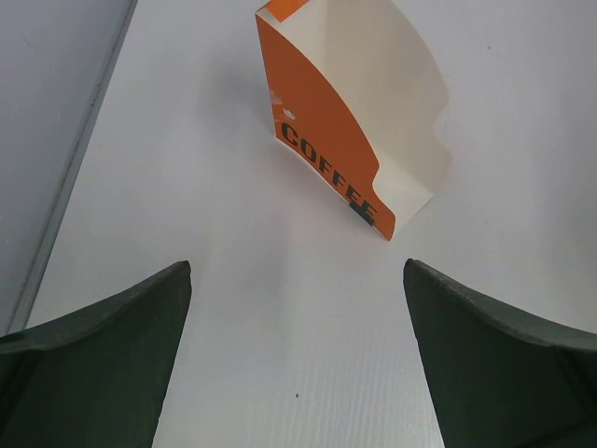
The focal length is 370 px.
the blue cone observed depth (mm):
Not visible.
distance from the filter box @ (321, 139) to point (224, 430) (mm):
197
